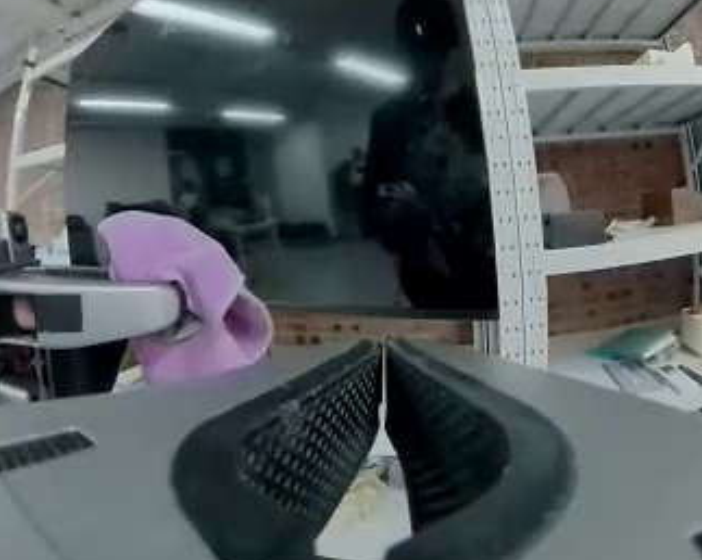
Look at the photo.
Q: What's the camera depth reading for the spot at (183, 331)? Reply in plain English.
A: Around 17.8 cm.
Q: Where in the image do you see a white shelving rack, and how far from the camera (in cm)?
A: (507, 194), 67.3 cm
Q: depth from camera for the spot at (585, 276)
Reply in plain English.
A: 126.1 cm from the camera.
